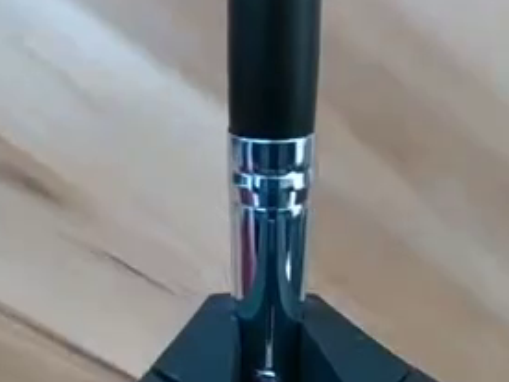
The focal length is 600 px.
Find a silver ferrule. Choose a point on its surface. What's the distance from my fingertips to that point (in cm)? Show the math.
Where the fingertips would meet: at (272, 316), depth ≈ 10.9 cm
Silver ferrule: at (268, 161), depth ≈ 8.8 cm
Forward = object depth - fingertip depth = 8.8 - 10.9 = -2.1 cm
Right of the fingertips ≈ -0.3 cm
Down from the fingertips ≈ -2.6 cm
Straight-line distance = sqrt(forward^2 + right^2 + down^2) = sqrt((-2.1)^2 + (-0.3)^2 + (-2.6)^2) = 3.4 cm
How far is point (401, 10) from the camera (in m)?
0.17
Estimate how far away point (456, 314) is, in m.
0.19
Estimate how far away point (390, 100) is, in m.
0.17
